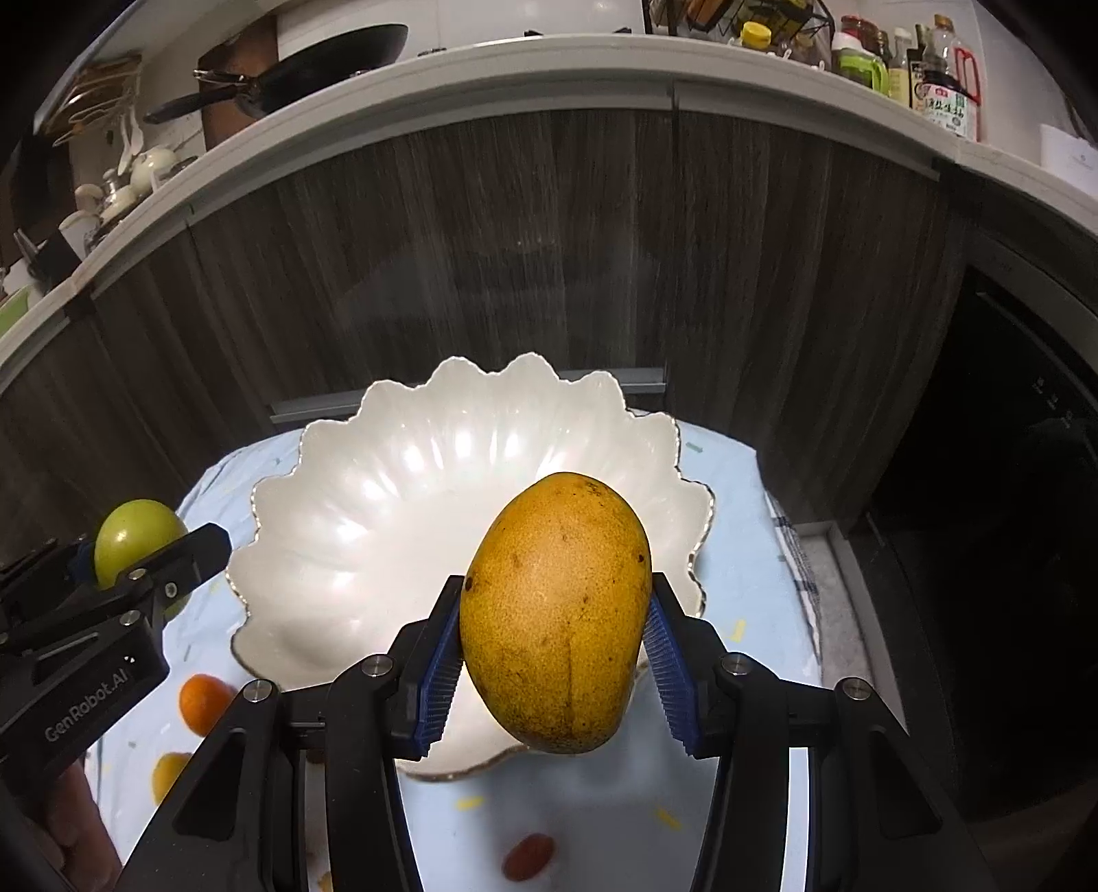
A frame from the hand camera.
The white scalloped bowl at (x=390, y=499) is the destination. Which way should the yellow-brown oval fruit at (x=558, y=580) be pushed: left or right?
left
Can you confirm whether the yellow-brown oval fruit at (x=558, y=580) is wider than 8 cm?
no
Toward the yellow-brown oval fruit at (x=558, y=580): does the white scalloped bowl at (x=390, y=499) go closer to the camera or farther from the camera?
closer
